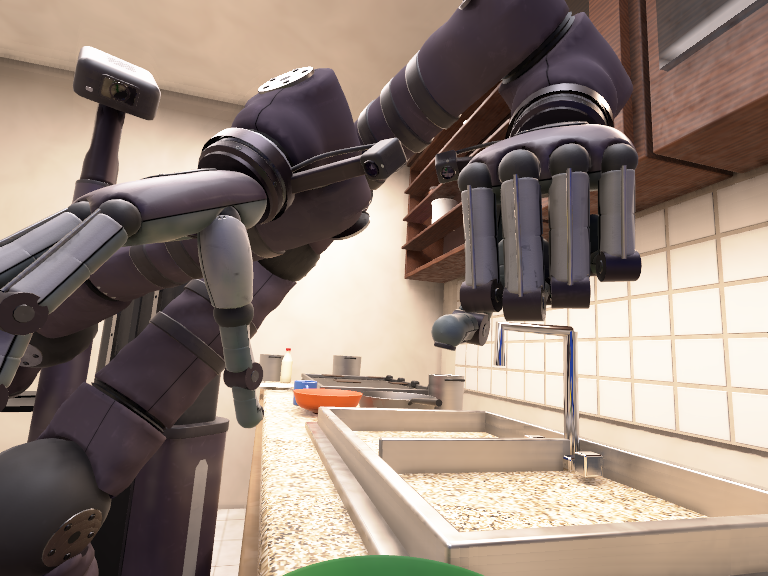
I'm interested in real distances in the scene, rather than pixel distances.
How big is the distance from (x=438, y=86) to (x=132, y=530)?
66.9 centimetres

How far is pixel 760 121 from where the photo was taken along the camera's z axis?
1050 millimetres

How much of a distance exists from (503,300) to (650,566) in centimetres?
37.3

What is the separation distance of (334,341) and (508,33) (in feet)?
10.04

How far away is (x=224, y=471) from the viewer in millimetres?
2918

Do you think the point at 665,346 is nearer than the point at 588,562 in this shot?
No

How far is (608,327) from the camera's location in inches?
70.00

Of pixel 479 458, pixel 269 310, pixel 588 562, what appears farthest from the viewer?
pixel 479 458

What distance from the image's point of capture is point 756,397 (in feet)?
4.01

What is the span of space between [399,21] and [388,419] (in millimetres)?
2259

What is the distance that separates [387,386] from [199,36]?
2424 millimetres

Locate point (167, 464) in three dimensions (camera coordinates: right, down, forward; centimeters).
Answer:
(-29.7, 24.2, 57.3)

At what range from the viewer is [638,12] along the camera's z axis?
1.34m

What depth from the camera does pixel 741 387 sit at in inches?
49.74

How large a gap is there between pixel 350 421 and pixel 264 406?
0.56 m

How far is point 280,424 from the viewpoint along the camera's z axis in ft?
3.85

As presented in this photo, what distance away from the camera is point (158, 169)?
307.7cm

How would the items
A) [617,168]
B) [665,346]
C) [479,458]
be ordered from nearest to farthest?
1. [617,168]
2. [479,458]
3. [665,346]

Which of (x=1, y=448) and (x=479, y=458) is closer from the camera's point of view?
(x=479, y=458)

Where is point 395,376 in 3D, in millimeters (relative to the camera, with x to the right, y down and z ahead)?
(92, 708, 3345)

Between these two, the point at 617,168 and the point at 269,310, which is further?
the point at 269,310

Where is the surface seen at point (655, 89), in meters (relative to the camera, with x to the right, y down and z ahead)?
(0.812, -0.593, 1.249)

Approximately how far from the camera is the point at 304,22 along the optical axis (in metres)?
2.44
